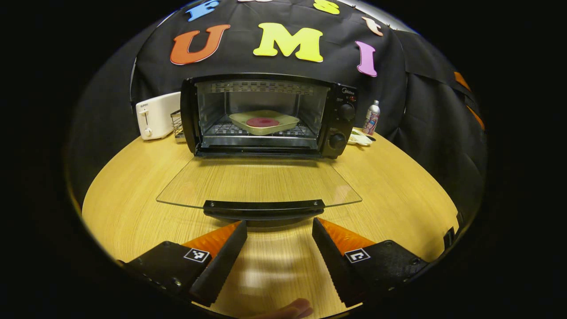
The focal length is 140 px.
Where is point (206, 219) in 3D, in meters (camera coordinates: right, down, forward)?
(-0.099, 0.084, 0.153)

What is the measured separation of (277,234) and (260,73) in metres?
0.26

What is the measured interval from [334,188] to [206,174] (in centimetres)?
22.7

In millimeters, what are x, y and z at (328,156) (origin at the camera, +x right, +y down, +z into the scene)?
(102, -17, 302)

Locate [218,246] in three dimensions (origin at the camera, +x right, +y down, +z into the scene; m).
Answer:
(-0.050, 0.074, 0.085)

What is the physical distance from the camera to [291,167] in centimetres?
26.8

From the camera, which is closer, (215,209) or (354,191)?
(215,209)

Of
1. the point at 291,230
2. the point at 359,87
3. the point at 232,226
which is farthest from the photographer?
the point at 359,87

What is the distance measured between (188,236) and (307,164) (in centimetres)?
25.3

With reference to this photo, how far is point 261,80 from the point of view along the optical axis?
0.614ft

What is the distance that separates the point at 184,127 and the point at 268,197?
0.681 ft

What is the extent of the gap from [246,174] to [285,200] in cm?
8.8

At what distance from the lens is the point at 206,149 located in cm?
25.0

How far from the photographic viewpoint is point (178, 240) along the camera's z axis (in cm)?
11.3

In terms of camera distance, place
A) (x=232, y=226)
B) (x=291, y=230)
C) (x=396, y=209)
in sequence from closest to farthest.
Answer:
(x=232, y=226)
(x=291, y=230)
(x=396, y=209)

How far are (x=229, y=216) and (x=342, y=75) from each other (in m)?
0.76

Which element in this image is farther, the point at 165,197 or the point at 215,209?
the point at 165,197

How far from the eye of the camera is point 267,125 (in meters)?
0.29

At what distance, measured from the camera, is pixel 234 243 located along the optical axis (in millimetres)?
99

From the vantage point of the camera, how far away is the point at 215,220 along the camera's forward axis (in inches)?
6.06

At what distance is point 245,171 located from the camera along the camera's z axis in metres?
0.25

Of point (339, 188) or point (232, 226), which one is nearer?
point (232, 226)

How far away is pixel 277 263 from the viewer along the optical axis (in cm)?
11.4
